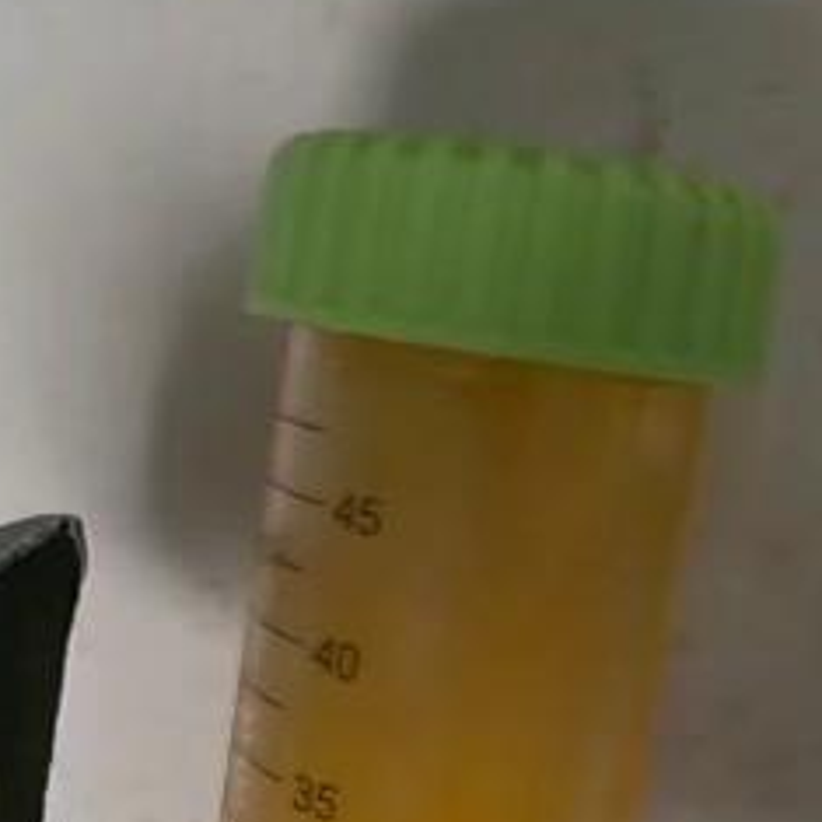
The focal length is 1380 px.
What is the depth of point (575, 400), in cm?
8.5
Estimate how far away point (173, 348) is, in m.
0.112
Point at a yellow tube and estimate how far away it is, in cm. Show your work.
Pixel: (459, 774)
Endpoints: (234, 707), (648, 750)
Size in pixels = sqrt((648 - 234)^2 + (750 - 707)^2) = 416 px
Physical size: about 2.8 cm
Depth = focal length * physical size / size in pixels = 1380 * 2.8 / 416 = 9.3 cm
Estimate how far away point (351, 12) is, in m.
0.107
